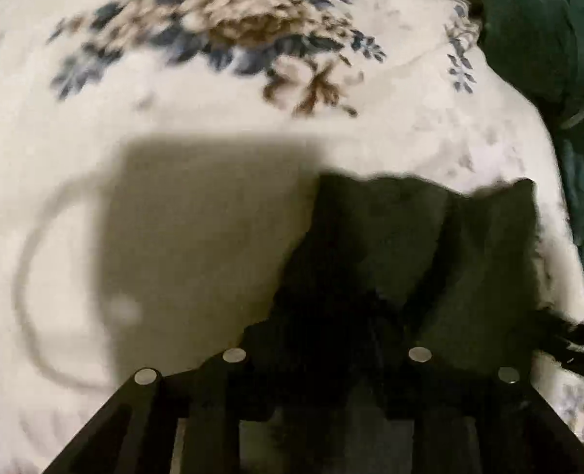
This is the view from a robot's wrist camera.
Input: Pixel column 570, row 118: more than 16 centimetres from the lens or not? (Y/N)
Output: Y
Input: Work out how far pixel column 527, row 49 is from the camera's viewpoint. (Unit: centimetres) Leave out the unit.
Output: 24.8
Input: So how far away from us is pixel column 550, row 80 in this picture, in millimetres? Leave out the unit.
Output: 257
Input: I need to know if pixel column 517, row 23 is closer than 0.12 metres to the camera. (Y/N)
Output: N
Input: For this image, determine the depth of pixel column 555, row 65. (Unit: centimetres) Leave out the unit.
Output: 23.6
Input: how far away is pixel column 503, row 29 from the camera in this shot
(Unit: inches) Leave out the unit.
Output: 10.0
